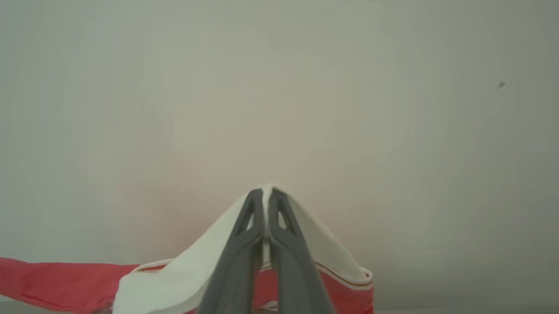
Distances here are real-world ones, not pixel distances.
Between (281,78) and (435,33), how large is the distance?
0.538 ft

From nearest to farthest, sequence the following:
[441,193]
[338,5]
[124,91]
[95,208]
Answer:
[338,5]
[441,193]
[124,91]
[95,208]

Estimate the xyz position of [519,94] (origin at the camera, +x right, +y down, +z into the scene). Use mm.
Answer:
(250, -66, 271)

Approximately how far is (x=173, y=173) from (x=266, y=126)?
16.9cm

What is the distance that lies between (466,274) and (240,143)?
368 millimetres

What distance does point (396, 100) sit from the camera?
299 millimetres

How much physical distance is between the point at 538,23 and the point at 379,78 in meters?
0.151

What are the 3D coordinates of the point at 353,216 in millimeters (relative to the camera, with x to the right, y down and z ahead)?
(104, 84, 352)

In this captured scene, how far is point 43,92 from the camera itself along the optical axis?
0.400m

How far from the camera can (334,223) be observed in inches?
14.21

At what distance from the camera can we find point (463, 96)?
0.928 feet

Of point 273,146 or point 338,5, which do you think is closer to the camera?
point 338,5

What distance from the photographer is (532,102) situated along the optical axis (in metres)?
0.270

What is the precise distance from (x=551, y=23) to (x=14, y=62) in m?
0.684

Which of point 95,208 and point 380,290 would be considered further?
point 95,208

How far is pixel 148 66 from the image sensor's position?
348 mm

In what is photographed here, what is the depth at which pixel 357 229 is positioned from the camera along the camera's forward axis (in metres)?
0.357

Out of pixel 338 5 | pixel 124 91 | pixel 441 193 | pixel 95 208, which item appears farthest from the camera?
pixel 95 208

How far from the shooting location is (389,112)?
30.4cm

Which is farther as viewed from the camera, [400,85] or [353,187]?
[353,187]

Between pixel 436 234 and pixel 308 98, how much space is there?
247 millimetres

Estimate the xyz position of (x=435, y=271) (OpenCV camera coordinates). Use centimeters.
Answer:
(22.6, 16.4, 35.0)

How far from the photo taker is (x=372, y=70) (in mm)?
295
